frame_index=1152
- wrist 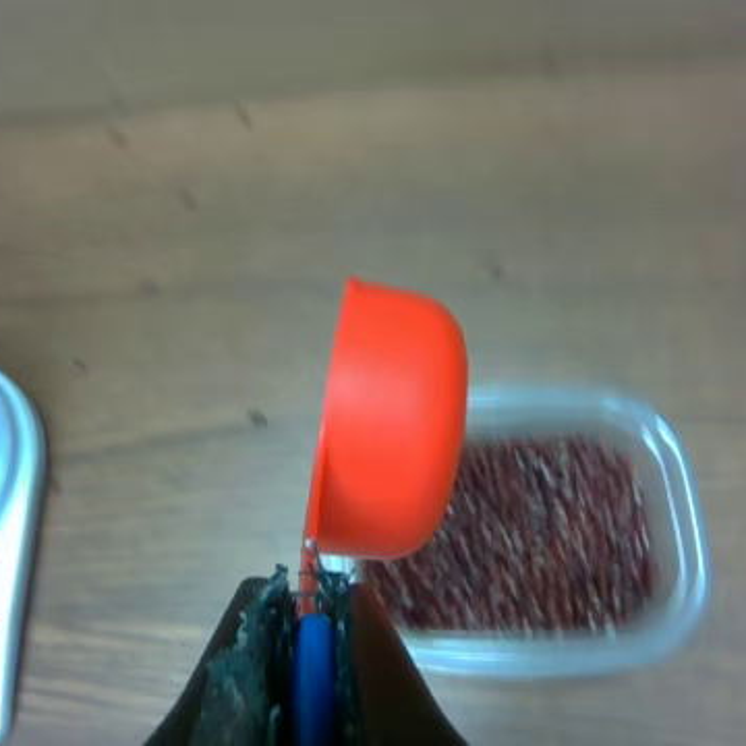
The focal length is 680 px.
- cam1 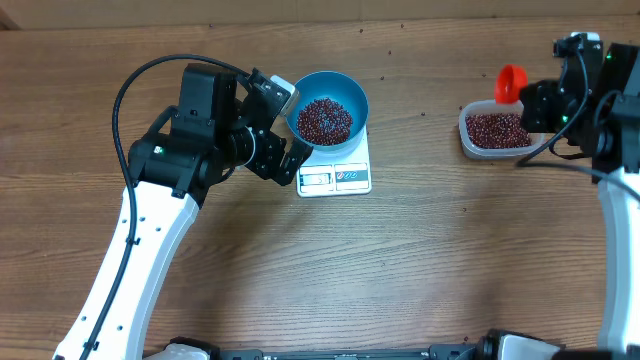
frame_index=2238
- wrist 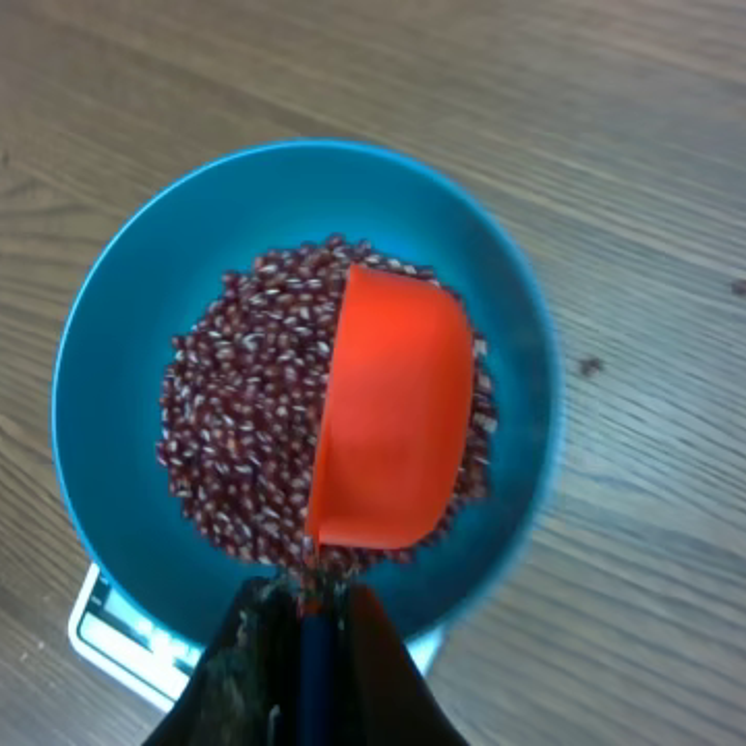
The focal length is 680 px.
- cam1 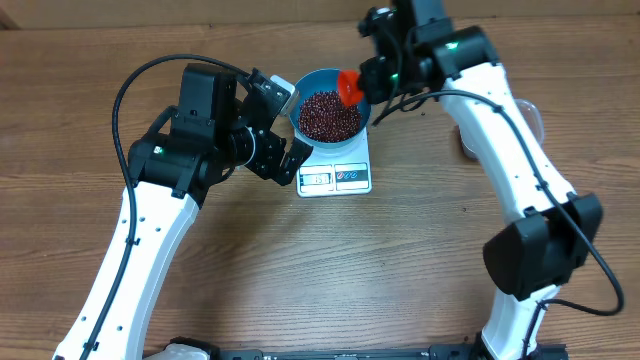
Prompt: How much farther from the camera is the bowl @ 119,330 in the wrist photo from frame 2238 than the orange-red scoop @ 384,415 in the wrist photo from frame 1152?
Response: 12.7 centimeters

